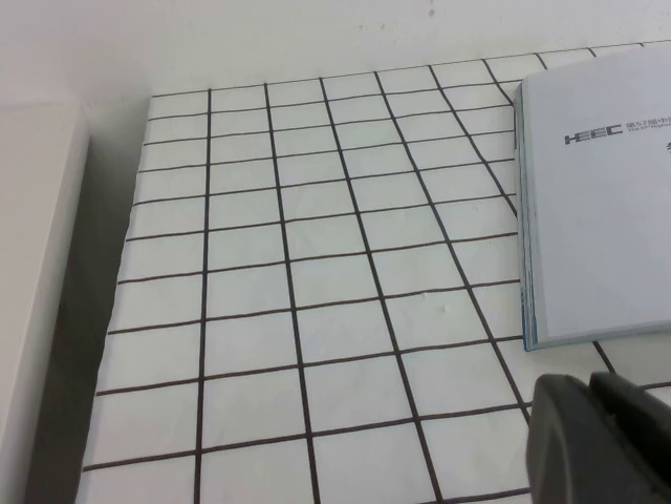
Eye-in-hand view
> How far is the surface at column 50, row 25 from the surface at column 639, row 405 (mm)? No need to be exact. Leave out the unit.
469
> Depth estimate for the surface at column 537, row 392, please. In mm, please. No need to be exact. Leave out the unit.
110
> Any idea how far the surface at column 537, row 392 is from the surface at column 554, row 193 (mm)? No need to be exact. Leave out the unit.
301
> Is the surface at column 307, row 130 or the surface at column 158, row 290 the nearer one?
surface at column 158, row 290
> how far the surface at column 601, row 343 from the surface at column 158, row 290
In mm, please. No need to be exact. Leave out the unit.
224
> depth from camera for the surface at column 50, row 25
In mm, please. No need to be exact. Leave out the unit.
450
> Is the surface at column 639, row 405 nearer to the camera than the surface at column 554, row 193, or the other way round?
surface at column 639, row 405
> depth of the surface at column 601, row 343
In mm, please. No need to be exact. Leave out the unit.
304
